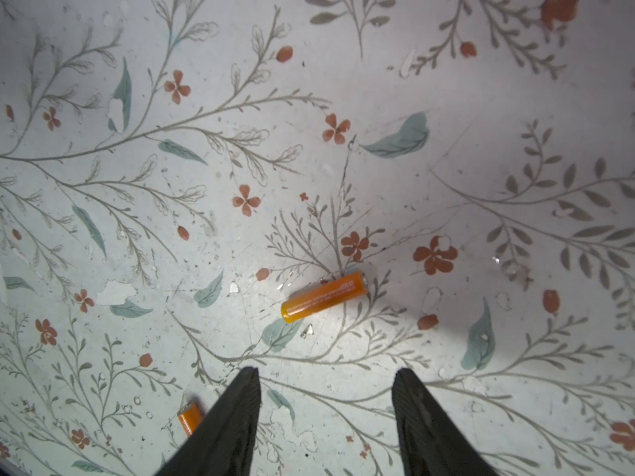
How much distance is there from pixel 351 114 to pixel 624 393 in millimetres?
157

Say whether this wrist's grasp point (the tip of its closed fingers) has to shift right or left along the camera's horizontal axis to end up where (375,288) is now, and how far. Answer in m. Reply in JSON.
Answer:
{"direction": "right", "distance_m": 0.025}

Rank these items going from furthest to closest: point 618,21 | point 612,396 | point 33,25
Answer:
point 33,25
point 612,396
point 618,21

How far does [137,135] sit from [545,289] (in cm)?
20.7

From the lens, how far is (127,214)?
15.5 cm

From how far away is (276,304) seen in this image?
0.141 meters

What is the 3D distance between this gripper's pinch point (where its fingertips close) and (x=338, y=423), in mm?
66

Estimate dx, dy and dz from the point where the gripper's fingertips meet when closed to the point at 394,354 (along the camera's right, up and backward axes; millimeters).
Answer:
(35, -5, -33)

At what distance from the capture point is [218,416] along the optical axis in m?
0.072

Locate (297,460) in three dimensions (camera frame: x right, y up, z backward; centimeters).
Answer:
(-1.1, -11.8, -15.5)

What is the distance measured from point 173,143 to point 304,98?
7.3 centimetres

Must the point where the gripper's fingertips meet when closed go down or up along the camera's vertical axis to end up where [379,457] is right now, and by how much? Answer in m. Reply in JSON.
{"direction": "down", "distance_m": 0.059}

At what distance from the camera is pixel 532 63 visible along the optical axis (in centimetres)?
9.5

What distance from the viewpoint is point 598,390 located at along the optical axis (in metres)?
0.108

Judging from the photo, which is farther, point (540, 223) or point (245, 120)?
point (245, 120)

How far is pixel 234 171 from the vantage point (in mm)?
134

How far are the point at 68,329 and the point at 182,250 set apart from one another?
11.0cm

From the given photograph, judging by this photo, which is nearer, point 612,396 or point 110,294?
point 612,396

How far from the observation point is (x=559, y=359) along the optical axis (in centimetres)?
11.0

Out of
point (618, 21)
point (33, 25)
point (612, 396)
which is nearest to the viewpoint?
point (618, 21)

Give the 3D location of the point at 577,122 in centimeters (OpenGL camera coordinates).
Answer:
(9.7, 4.0, -9.4)

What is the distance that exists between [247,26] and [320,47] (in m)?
0.036

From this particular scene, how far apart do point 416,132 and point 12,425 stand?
0.350m

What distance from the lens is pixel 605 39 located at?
88 mm

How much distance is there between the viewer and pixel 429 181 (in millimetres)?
111

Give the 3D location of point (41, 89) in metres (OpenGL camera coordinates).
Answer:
(-0.157, 0.080, -0.156)
